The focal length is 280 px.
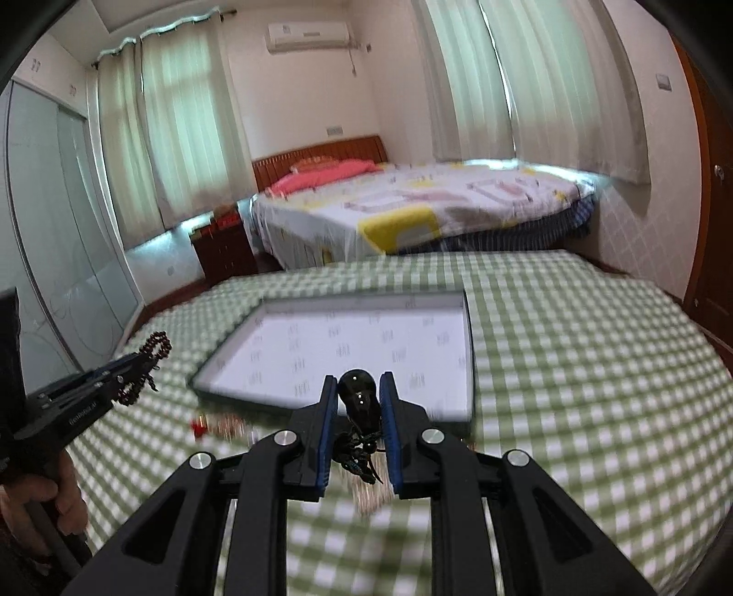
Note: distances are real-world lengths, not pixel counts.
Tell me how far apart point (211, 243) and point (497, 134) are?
2240 mm

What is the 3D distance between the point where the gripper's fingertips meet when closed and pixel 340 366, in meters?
0.21

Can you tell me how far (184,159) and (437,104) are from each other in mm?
2145

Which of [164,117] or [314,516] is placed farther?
[164,117]

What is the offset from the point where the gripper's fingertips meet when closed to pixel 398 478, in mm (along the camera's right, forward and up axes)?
(9, -66, -6)

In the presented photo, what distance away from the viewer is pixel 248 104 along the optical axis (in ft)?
6.33

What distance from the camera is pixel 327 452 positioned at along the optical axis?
0.08m

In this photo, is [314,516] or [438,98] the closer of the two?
[314,516]

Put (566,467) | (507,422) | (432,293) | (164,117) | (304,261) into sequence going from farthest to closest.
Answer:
(164,117)
(304,261)
(432,293)
(507,422)
(566,467)

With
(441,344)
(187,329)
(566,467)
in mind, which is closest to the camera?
(566,467)

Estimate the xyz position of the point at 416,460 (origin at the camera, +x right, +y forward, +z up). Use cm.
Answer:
(1.6, 6.8, -4.0)

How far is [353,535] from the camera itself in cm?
16.2

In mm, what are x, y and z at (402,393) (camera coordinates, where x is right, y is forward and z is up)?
(47, 278, -80)

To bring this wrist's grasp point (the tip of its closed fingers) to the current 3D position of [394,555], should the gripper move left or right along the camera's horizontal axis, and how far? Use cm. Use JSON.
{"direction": "right", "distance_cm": 2.5}

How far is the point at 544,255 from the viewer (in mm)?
521

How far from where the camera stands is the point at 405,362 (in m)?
0.32

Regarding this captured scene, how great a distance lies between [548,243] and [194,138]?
8.820ft

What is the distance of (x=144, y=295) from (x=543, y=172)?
130.08 inches

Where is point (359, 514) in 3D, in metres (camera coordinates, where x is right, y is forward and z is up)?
(0.002, 0.178, -0.154)

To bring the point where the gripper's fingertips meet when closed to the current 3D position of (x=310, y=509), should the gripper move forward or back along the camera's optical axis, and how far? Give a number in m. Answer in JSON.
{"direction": "forward", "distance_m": 0.058}

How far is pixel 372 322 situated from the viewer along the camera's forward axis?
39.9 centimetres

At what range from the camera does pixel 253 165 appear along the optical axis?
2.17m

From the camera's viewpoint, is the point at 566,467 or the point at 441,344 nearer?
the point at 566,467

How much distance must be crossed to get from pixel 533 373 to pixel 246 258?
2.29 metres

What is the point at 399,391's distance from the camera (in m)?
0.28

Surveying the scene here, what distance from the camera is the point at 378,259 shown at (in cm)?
62.0

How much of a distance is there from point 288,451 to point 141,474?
32.2cm
